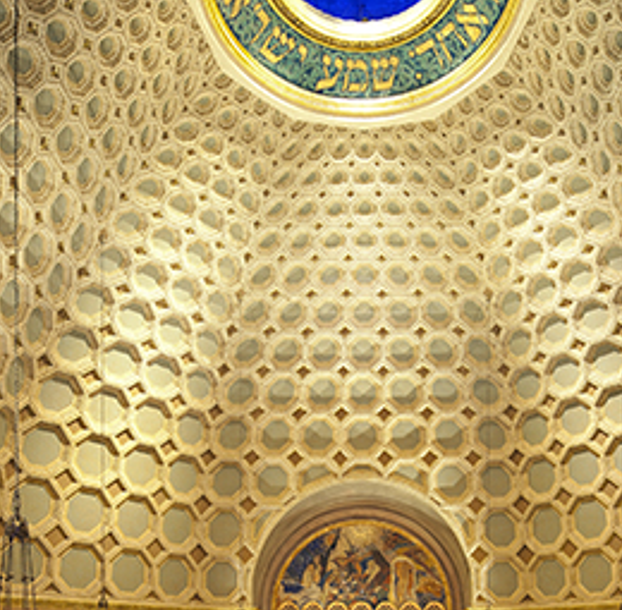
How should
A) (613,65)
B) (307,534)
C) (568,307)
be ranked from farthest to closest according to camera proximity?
1. (307,534)
2. (568,307)
3. (613,65)

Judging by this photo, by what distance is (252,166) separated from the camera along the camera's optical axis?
75.5 feet

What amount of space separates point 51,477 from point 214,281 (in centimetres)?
603

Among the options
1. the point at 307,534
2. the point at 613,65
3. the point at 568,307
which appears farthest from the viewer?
the point at 307,534

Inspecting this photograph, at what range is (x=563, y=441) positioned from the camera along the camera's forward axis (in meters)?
24.5

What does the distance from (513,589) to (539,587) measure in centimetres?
71

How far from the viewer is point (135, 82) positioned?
2025 centimetres

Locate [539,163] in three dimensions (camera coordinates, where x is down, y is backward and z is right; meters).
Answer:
(-3.04, -22.01, 5.04)

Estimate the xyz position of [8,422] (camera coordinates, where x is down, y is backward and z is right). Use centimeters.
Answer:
(264, -2200, -665)

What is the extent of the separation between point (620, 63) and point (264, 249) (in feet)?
30.7

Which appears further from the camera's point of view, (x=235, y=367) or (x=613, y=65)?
(x=235, y=367)

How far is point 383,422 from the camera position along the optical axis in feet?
85.7

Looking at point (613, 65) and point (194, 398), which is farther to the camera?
point (194, 398)

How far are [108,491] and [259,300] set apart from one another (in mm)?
6064

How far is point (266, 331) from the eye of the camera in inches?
999

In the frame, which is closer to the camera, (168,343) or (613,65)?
(613,65)

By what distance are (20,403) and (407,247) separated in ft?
32.0

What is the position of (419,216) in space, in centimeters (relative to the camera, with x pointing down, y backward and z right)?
(-206, -2404, 264)

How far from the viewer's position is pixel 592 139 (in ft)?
68.0

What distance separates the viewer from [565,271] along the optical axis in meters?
23.0

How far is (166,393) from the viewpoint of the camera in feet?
81.4

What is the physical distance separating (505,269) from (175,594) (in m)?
12.0

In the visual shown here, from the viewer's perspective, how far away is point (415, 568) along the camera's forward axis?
91.5 ft
